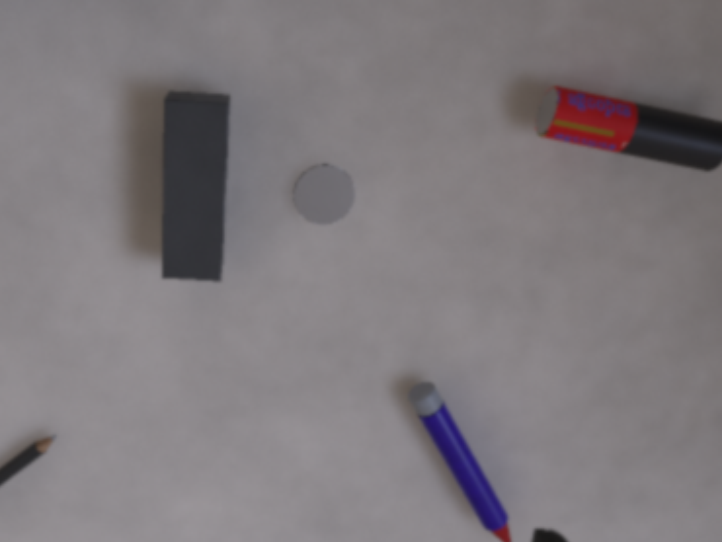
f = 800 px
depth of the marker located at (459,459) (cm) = 34.9
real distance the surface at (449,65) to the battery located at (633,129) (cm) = 6.8
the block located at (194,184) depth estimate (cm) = 28.5
